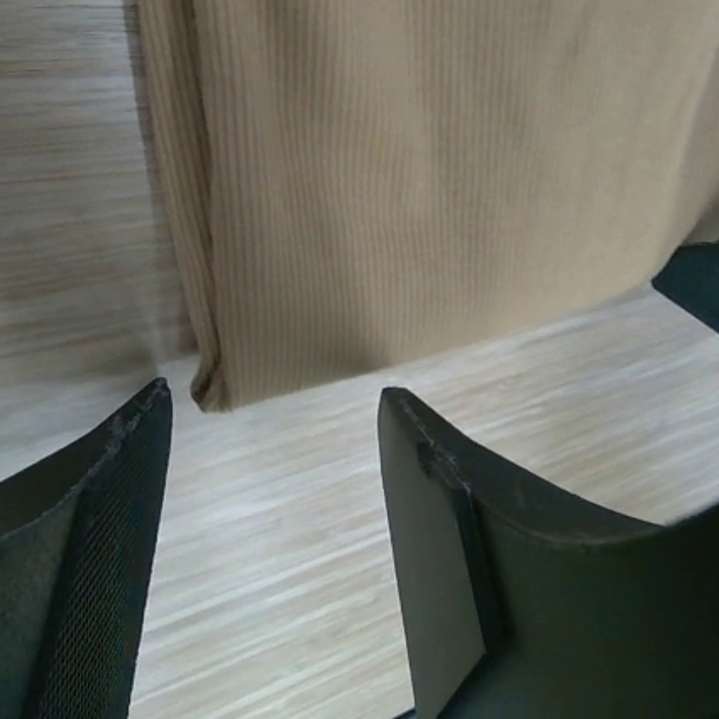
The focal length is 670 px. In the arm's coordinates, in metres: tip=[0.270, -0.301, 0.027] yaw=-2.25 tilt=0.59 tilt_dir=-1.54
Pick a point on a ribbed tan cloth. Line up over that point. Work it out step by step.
Ribbed tan cloth: at (445, 126)
Going straight down, the gripper lands at: (279, 398)
Error right in the image ≈ 0.033 m
Error up in the image ≈ 0.058 m
Image right, in the arm's axes = (cos(yaw), sin(yaw)) = (cos(-2.25), sin(-2.25)) = (-0.628, -0.778)
Image up, in the arm's axes = (-sin(yaw), cos(yaw)) = (0.778, -0.628)
Move = error right * image right + error up * image up = 0.033 * (-0.628, -0.778) + 0.058 * (0.778, -0.628) = (0.024, -0.062) m
Goal = tip + move = (0.270, -0.301) + (0.024, -0.062) = (0.294, -0.363) m
Length of the move = sqrt(0.024^2 + (-0.062)^2) = 0.066 m
Lined up before the move (within 0.02 m)? 0.066 >= 0.02, so no
